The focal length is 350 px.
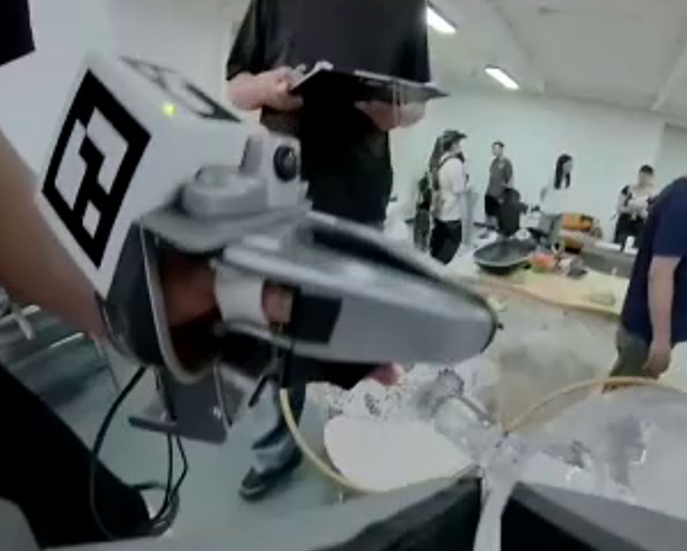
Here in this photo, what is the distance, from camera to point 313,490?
1181mm

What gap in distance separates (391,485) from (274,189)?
2.231 ft

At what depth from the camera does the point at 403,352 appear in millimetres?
130

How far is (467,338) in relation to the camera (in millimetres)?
128

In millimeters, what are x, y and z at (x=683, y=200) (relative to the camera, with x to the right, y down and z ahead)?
(1141, -313, 817)

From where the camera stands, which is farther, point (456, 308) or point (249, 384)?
point (249, 384)

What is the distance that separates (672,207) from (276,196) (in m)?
1.347

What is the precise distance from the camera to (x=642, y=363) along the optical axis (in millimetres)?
1008

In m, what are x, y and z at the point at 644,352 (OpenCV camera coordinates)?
(1.165, 0.298, 0.997)

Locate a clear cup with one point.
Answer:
[665, 451]

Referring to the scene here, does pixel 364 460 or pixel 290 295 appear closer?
pixel 290 295

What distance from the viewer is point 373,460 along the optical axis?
718 mm

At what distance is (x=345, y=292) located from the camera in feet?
0.408

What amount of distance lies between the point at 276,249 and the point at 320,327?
0.033 metres

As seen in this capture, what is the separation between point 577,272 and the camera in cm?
183.8

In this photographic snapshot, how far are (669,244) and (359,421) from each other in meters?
1.176

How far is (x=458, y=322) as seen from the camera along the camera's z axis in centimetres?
12.5

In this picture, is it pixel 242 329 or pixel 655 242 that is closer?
pixel 242 329
